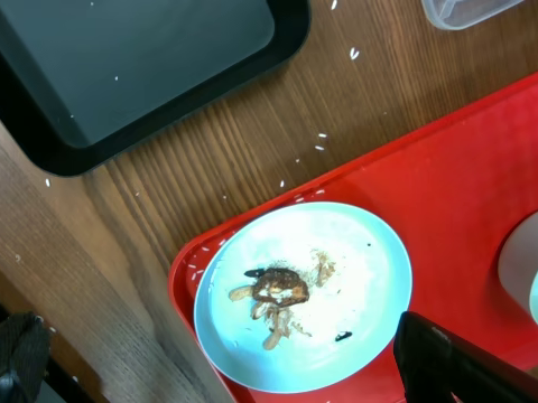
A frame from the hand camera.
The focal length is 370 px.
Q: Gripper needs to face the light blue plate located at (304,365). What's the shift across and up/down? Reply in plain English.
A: Move the gripper 7.7 centimeters right and 21.2 centimeters down.
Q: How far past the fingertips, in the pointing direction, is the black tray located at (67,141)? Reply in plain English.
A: 17.3 centimeters in the pointing direction.
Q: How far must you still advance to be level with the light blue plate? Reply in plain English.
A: 16.5 centimeters forward.
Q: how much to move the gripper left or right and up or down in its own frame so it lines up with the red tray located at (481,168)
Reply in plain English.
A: The sideways and vertical offset from the gripper's axis to the red tray located at (481,168) is 21.7 centimeters right and 3.5 centimeters down.
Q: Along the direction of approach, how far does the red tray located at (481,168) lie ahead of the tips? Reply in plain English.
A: Roughly 21.2 centimeters.
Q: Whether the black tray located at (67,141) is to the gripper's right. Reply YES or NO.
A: NO
